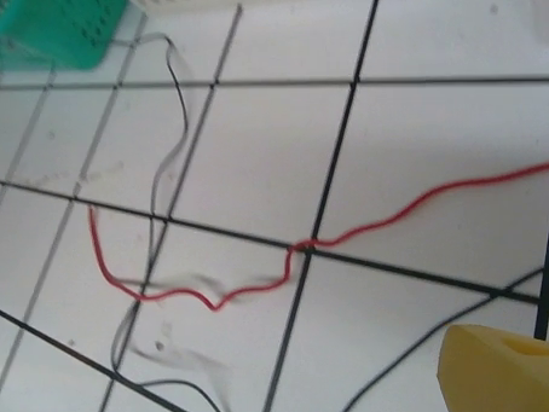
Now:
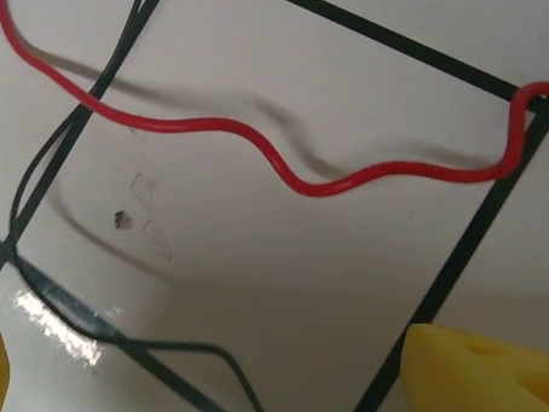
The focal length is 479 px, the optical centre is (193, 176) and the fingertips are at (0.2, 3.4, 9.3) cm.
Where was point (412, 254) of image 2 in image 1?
[267, 328]
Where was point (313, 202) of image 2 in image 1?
[221, 314]
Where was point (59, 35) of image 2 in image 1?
[124, 269]
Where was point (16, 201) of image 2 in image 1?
[113, 349]
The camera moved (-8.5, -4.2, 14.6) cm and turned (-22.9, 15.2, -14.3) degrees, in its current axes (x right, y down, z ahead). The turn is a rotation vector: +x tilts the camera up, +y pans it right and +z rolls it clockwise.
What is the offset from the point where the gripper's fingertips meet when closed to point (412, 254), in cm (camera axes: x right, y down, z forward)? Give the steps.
Match in image 1: (267, 328)
Lens distortion: small
Corrected for the turn = (267, 328) rotated by (22.9, -15.2, 14.3) degrees = (124, 130)
Shift in x = 124 − 412 = -288 px
Pixels from centre = 124 − 193 = -69 px
Depth = (focal length × move right − pixels from centre × move ahead) / shift = (479 × (-8.5) − (-69) × 14.6) / (-288) = (-4071.5 − (-1007.4)) / (-288) = -3064.1 / (-288) = 10.6 cm
Right of the camera = (x − centre x) × depth / focal length = (412 − 193) × 10.6 / 479 = 4.8 cm
Down from the camera = (y − centre y) × depth / focal length = (254 − 176) × 10.6 / 479 = 1.7 cm
Offset = (right, down, depth) − fingertips = (4.8, 1.7, 10.6) − (0.2, 3.4, 9.3) = (4.6, -1.7, 1.3) cm
Would the fingertips close on that exact spot? no
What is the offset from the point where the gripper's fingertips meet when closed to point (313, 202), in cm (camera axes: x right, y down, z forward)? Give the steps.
Match in image 1: (221, 314)
Lens distortion: small
Corrected for the turn = (221, 314) rotated by (22.9, -15.2, 14.3) degrees = (82, 107)
Shift in x = 82 − 313 = -231 px
Pixels from centre = 82 − 193 = -111 px
Depth = (focal length × move right − pixels from centre × move ahead) / shift = (479 × (-8.5) − (-111) × 14.6) / (-231) = (-4071.5 − (-1620.6)) / (-231) = -2450.9 / (-231) = 10.6 cm
Right of the camera = (x − centre x) × depth / focal length = (313 − 193) × 10.6 / 479 = 2.7 cm
Down from the camera = (y − centre y) × depth / focal length = (202 − 176) × 10.6 / 479 = 0.6 cm
Offset = (right, down, depth) − fingertips = (2.7, 0.6, 10.6) − (0.2, 3.4, 9.3) = (2.5, -2.8, 1.3) cm
Would the fingertips close on that exact spot? no
